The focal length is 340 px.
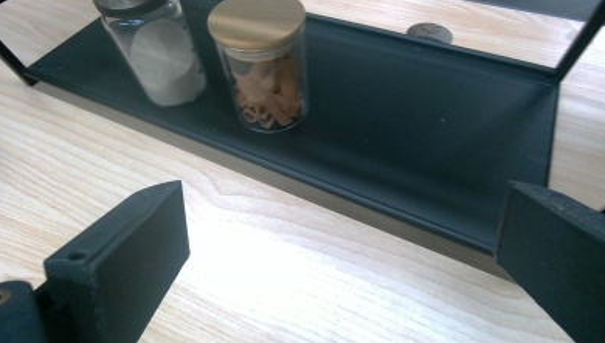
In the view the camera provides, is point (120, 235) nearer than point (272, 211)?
Yes

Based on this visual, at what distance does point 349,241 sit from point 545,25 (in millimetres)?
322

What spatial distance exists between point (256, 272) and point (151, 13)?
0.633ft

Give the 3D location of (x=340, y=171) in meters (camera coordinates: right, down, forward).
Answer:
(0.029, 0.000, 0.253)

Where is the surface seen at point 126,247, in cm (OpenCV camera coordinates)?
(-3.4, 1.5, 6.6)

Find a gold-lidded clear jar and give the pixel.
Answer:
[264, 58]

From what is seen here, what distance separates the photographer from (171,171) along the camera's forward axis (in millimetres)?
279

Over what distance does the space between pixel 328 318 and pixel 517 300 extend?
0.118m

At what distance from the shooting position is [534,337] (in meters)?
0.192

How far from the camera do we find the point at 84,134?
0.310 metres

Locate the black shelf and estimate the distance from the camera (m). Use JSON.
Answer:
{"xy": [418, 140], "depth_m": 0.264}

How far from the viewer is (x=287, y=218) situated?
247mm

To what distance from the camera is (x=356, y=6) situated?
1.279ft

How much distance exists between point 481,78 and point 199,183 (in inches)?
10.26

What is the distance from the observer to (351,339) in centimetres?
19.9

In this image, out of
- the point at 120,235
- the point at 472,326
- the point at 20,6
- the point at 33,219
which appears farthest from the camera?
the point at 20,6

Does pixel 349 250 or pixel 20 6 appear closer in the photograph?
pixel 349 250

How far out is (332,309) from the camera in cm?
21.0

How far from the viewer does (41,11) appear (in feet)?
1.418
